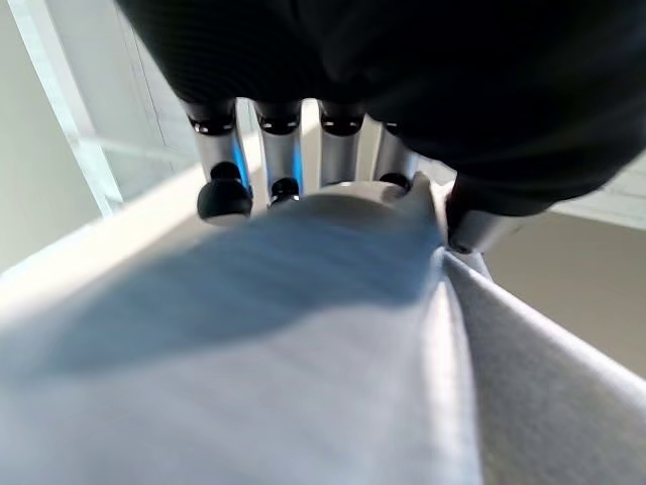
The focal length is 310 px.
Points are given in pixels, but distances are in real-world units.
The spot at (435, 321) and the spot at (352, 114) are 0.08 meters apart.
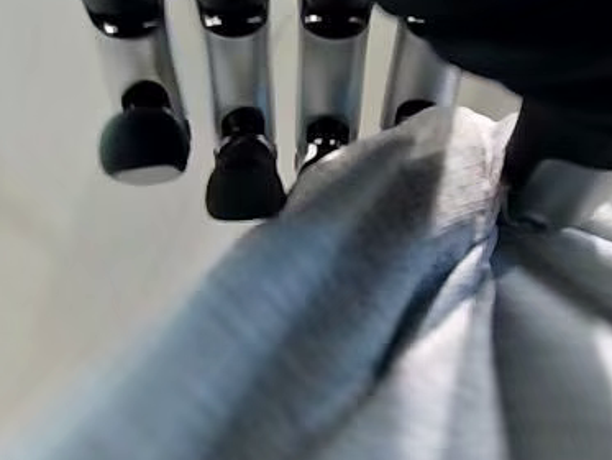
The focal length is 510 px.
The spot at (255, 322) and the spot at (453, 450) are 0.04 meters apart.
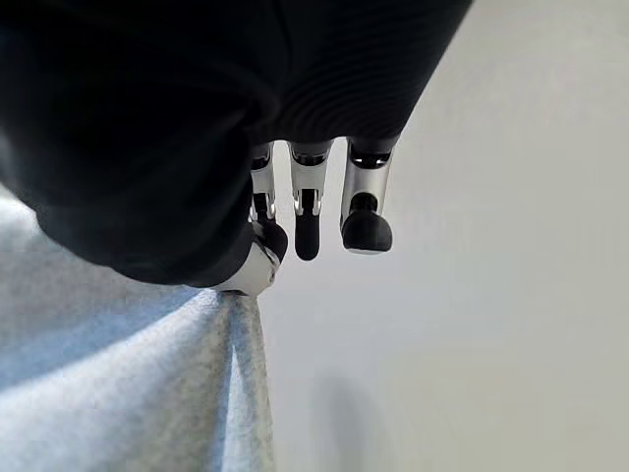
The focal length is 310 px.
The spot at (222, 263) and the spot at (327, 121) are 0.05 meters apart.
